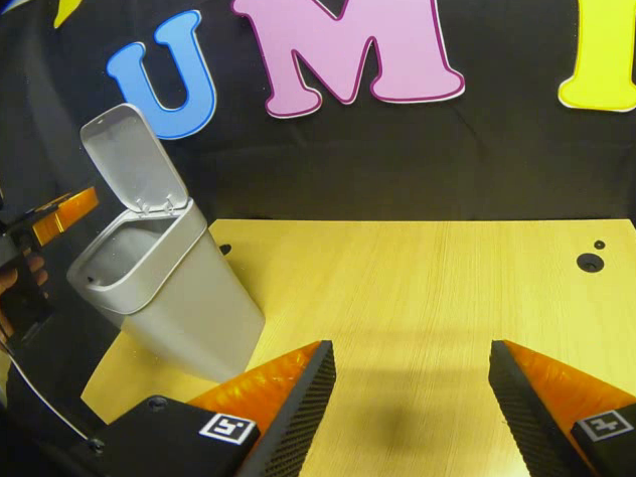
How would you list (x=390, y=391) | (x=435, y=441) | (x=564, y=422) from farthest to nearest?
1. (x=390, y=391)
2. (x=435, y=441)
3. (x=564, y=422)

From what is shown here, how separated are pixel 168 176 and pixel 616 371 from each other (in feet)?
2.418

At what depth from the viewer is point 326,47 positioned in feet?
1.446

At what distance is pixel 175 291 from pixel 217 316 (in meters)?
0.109

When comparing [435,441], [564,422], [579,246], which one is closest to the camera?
[564,422]

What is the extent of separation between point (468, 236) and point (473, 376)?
0.345 meters

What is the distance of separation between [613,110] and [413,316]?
1.759ft

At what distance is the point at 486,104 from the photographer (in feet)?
1.389

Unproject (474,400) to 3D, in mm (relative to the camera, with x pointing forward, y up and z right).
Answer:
(358, -262, 200)

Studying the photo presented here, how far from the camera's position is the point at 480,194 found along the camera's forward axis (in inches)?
22.90

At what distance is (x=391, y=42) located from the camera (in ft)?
1.305

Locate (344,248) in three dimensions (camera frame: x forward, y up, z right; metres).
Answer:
(0.722, -0.025, 0.059)

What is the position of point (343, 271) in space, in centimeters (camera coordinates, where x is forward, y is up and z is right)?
(66.3, -7.7, 5.2)

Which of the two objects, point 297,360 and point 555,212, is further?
point 555,212

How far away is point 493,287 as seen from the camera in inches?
19.72

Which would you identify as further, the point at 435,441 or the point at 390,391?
the point at 390,391

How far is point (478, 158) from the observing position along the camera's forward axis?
51.6 cm

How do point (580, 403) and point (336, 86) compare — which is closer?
point (580, 403)

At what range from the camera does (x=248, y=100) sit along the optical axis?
584 millimetres

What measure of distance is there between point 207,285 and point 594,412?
0.491 metres

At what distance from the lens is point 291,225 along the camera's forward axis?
86.2 centimetres

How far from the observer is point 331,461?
353 mm

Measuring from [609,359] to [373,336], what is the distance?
1.277ft
